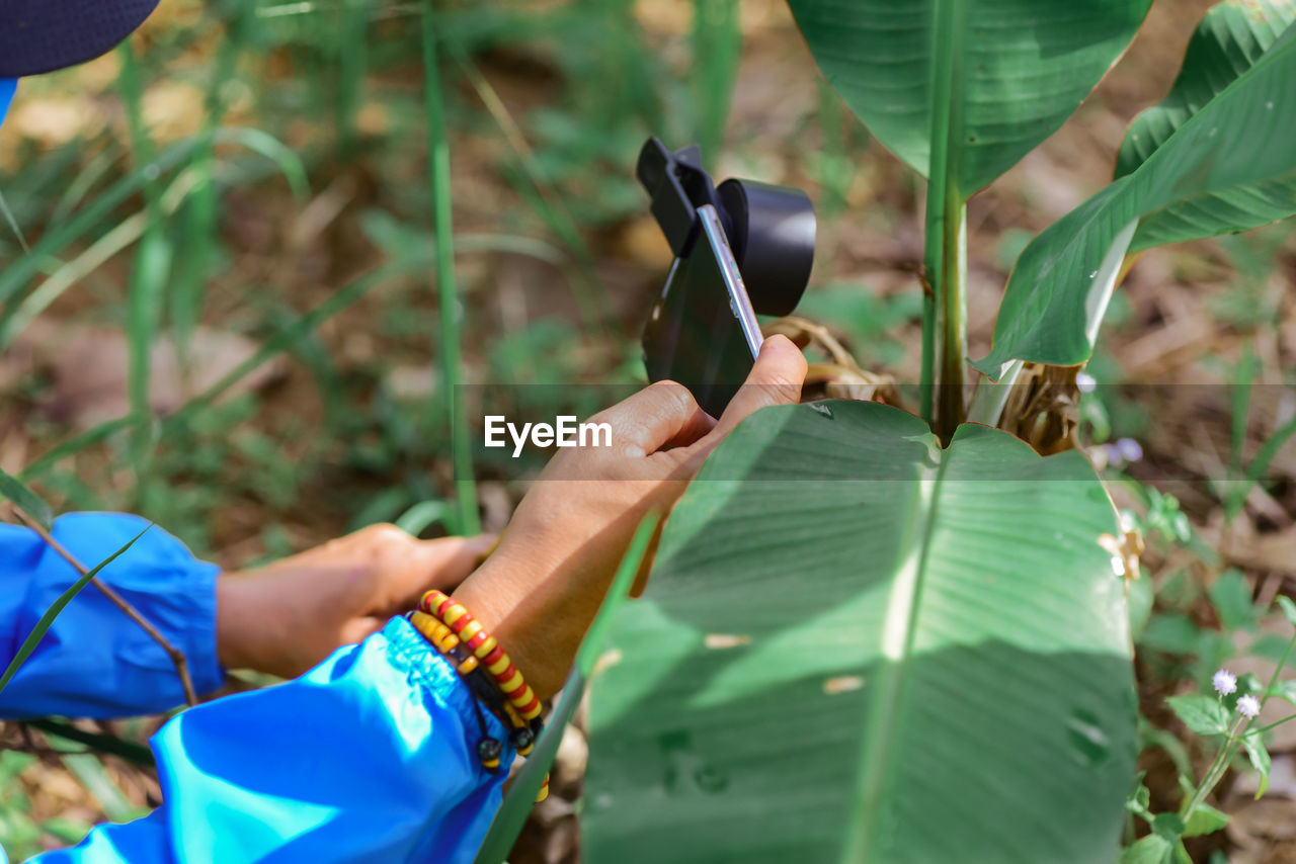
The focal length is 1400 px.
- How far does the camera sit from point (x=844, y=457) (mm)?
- Roughly 432 millimeters.
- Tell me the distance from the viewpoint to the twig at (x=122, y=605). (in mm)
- Roughly 504 millimeters.
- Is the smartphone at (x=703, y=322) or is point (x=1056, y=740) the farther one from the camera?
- The smartphone at (x=703, y=322).
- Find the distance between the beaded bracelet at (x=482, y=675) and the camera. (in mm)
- Roughly 442 millimeters.
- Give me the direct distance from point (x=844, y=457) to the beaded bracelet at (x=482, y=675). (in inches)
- Roughly 5.2 inches.
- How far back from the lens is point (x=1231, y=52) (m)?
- Roughly 0.517 meters.
